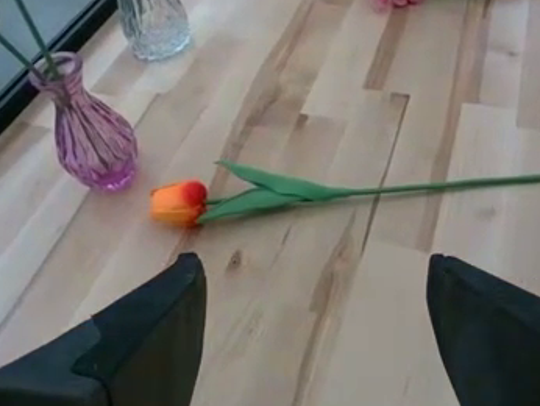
Query: Does the orange tulip lie closer than 24 inches to the tips of the claw?
Result: Yes.
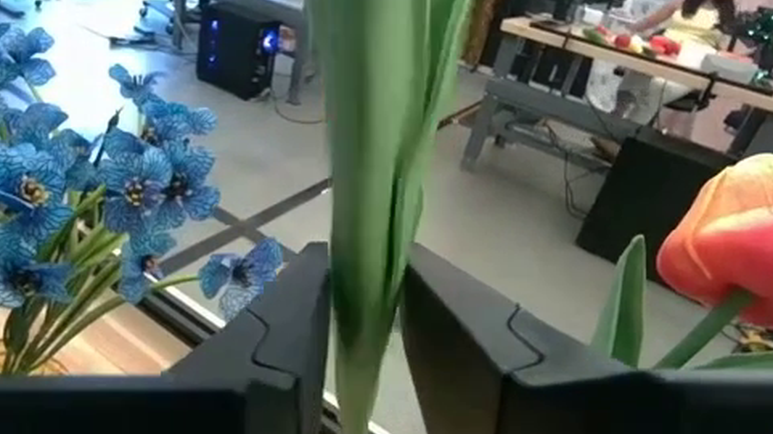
Query: Does the flower near x=754, y=241 lie closer than 1 inch to the tips of the claw?
Result: No.
